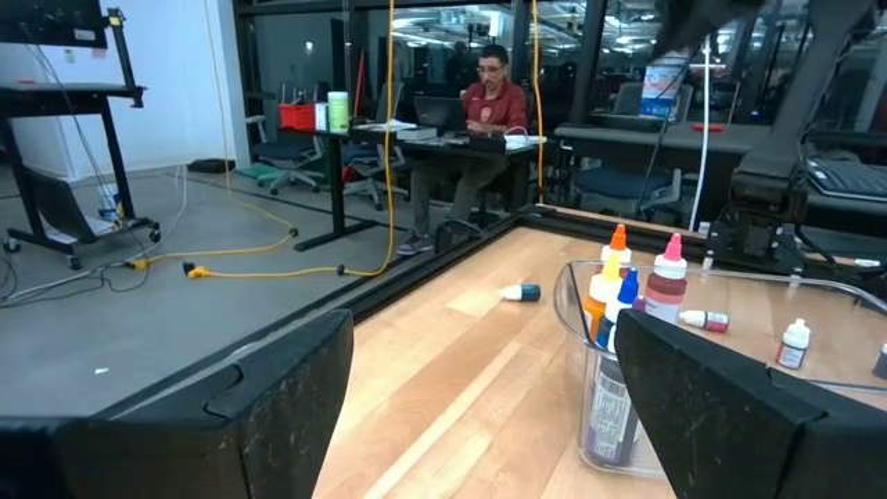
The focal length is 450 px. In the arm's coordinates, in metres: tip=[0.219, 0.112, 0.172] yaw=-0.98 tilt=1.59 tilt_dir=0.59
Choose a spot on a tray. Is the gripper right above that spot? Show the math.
Tray: at (589, 405)
Going straight down, the gripper lands: below the image
Gap right in the image ≈ 0.094 m
Gap up in the image ≈ 0.156 m
Image right, in the arm's axes = (cos(yaw), sin(yaw)) = (cos(-0.98), sin(-0.98)) = (0.557, -0.830)
Image up, in the arm's axes = (-sin(yaw), cos(yaw)) = (0.830, 0.557)
Move = gap right × image right + gap up × image up = 0.094 × (0.557, -0.830) + 0.156 × (0.830, 0.557) = (0.182, 0.009) m
New position = tip + move = (0.219, 0.112) + (0.182, 0.009) = (0.401, 0.121) m
Distance to move = √(0.182² + 0.009²) = 0.182 m
Lined up (within 0.02 m)? 0.182 ≥ 0.02, so no
